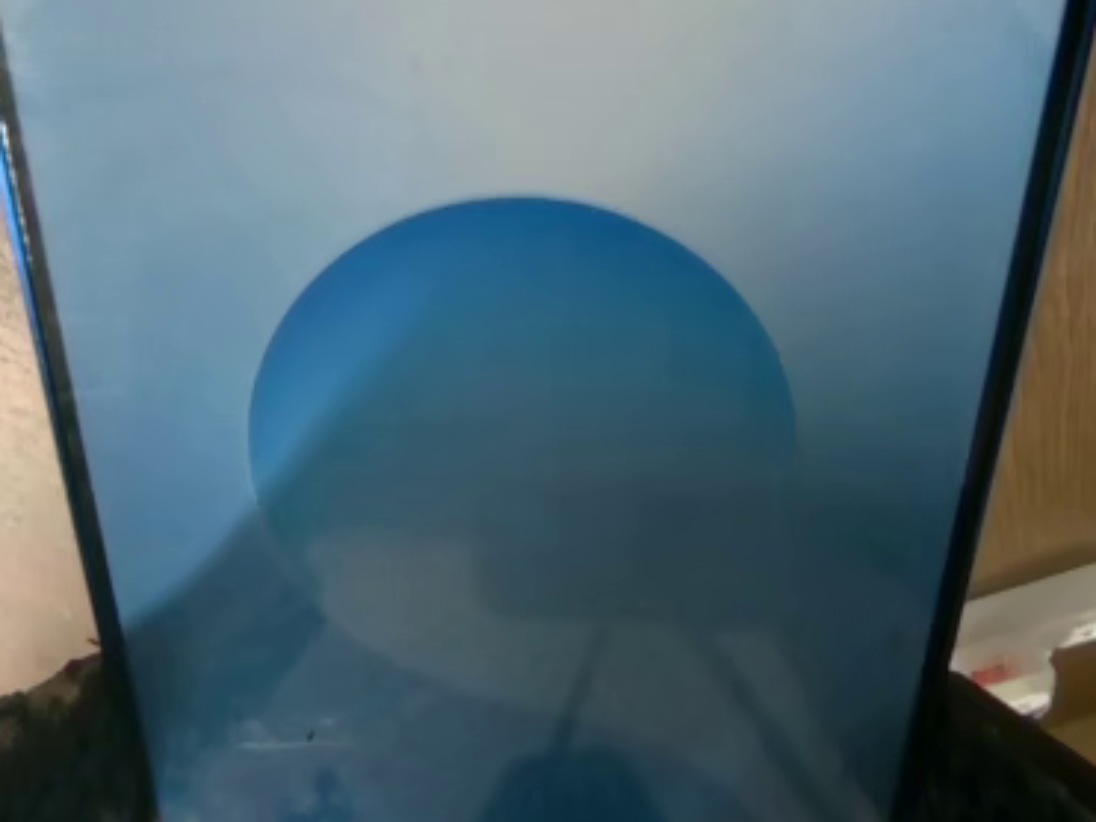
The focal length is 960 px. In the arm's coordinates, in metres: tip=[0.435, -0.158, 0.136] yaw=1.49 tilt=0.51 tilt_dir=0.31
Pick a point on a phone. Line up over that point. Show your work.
Phone: pixel (527, 143)
Where the gripper would land: (536, 717)
Offset right in the image: about 0.004 m
Offset up in the image: about 0.051 m
Image right, in the arm's axes = (cos(yaw), sin(yaw)) = (cos(1.49), sin(1.49)) = (0.081, 0.997)
Image up, in the arm's axes = (-sin(yaw), cos(yaw)) = (-0.997, 0.081)
Move = offset right * image right + offset up * image up = 0.004 * (0.081, 0.997) + 0.051 * (-0.997, 0.081) = (-0.051, 0.008) m
Target = tip + move = (0.435, -0.158) + (-0.051, 0.008) = (0.384, -0.150) m
Distance to move = sqrt((-0.051)^2 + 0.008^2) = 0.052 m
Lined up to begin with (within 0.02 m)? 0.052 >= 0.02, so no
